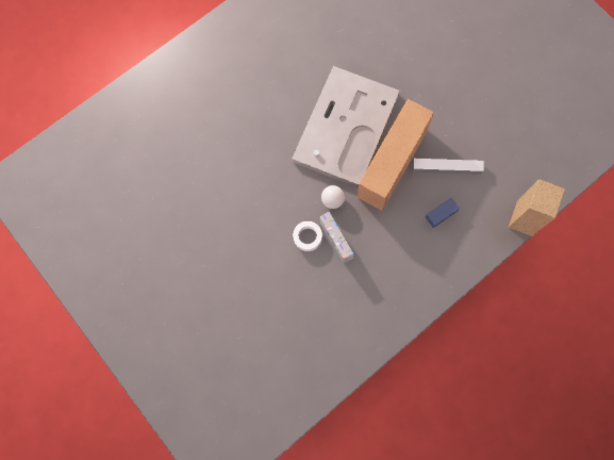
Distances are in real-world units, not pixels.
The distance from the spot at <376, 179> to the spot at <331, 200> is 3.5 inches.
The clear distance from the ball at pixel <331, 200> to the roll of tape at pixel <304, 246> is 1.4 inches.
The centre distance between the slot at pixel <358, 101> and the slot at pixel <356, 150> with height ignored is 3.7 inches.
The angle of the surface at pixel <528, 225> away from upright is 0 degrees.
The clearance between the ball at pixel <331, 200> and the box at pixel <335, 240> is 0.5 inches.
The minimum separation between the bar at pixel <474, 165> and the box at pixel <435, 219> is 2.0 inches.
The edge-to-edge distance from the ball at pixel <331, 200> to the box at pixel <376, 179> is 0.9 inches.
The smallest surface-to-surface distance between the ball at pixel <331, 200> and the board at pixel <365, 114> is 0.7 inches.
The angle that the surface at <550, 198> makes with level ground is 0 degrees.
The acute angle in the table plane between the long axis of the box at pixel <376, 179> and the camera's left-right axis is 60 degrees.
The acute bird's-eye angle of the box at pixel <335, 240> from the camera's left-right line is 61 degrees.
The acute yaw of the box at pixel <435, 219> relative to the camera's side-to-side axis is 34 degrees.
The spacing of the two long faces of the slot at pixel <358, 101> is 0.8 inches.
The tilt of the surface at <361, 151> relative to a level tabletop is 0 degrees.
